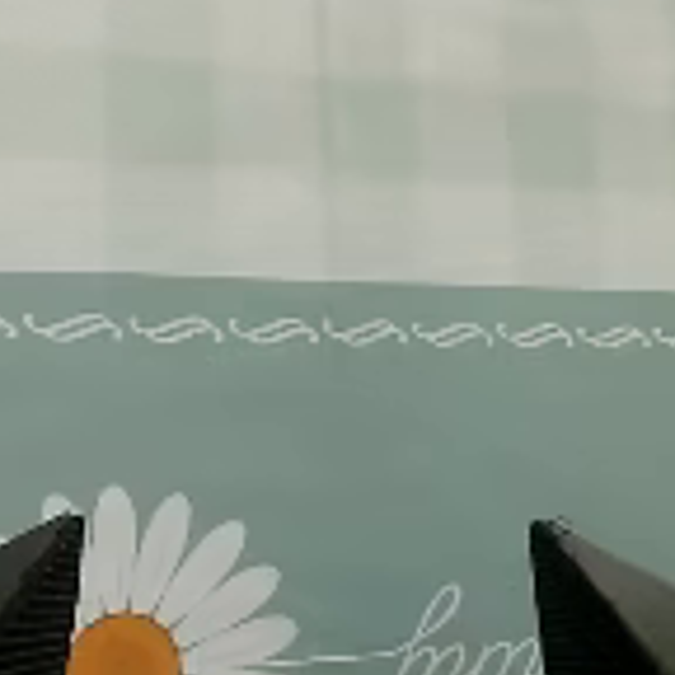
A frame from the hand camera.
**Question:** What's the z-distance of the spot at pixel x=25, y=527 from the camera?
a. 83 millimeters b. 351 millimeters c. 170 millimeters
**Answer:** b. 351 millimeters

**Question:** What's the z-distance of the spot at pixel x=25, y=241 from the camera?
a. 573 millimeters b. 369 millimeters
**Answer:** b. 369 millimeters

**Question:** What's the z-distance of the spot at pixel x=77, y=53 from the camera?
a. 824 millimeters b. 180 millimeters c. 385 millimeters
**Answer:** c. 385 millimeters

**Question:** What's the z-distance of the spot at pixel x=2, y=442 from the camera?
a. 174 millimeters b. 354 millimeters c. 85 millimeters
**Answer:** b. 354 millimeters

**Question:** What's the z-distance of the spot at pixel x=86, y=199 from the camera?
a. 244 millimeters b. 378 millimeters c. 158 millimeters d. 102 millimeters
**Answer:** b. 378 millimeters

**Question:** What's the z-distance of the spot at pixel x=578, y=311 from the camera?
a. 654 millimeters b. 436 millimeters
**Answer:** b. 436 millimeters

